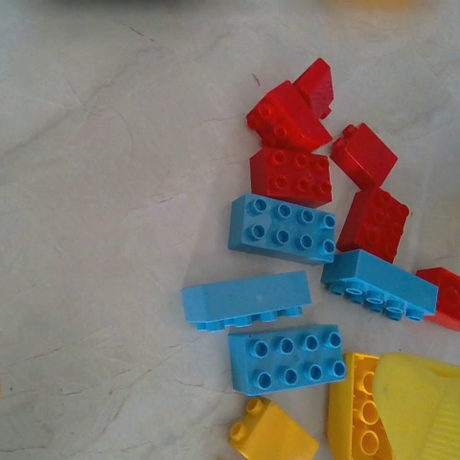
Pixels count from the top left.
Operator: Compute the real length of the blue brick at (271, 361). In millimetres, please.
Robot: 65 mm
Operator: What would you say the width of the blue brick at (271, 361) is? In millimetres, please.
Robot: 31 mm
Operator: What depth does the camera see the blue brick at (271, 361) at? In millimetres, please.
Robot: 204 mm
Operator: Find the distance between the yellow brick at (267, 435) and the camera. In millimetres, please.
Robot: 199 mm
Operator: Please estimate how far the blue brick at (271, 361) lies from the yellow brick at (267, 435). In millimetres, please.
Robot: 38 mm
